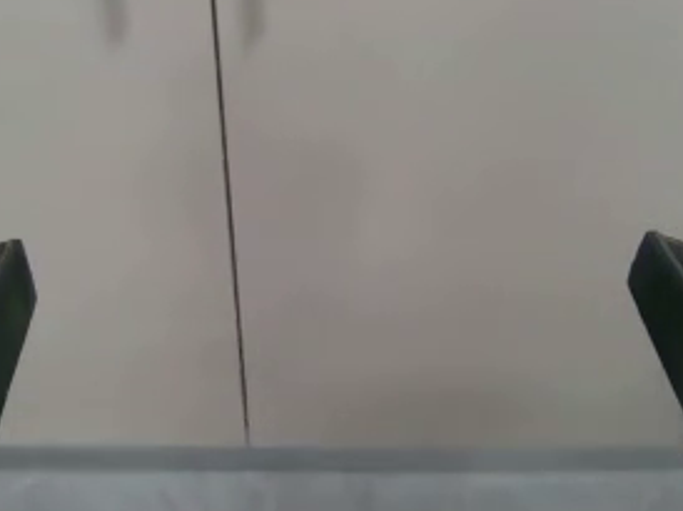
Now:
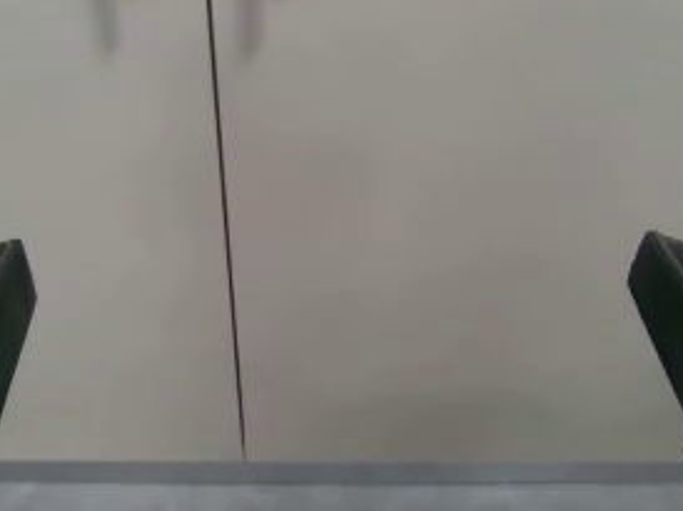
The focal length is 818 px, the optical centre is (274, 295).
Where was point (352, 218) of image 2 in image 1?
[352, 204]
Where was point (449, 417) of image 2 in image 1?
[448, 403]
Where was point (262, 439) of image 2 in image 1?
[266, 427]
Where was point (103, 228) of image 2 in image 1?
[110, 215]
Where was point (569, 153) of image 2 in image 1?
[561, 139]
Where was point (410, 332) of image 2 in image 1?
[408, 318]
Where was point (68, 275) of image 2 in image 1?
[76, 262]
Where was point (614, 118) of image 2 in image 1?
[604, 105]
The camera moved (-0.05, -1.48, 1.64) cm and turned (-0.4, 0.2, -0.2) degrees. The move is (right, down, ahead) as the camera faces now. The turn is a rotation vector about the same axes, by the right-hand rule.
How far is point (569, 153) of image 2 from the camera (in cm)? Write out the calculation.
In image 1: (561, 139)
Lens distortion: small
With the camera's turn undone = (561, 139) rotated by (0.4, -0.2, 0.2) degrees = (559, 134)
Shift in y = 134 − 153 = -19 px
Pixels from centre = 134 − 295 = -161 px
Depth = (focal length × move down − pixels from centre × move ahead) ÷ shift = (818 × (-1.48) − (-161) × 1.64) ÷ (-19) = (-1210.64 − (-264.04)) ÷ (-19) = -946.6 ÷ (-19) = 49.8 cm
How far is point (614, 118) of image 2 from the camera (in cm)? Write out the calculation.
In image 1: (604, 105)
Lens distortion: small
With the camera's turn undone = (604, 105) rotated by (0.4, -0.2, 0.2) degrees = (602, 100)
Shift in y = 100 − 118 = -18 px
Pixels from centre = 100 − 295 = -195 px
Depth = (focal length × move down − pixels from centre × move ahead) ÷ shift = (818 × (-1.48) − (-195) × 1.64) ÷ (-18) = (-1210.64 − (-319.8)) ÷ (-18) = -890.84 ÷ (-18) = 49.5 cm
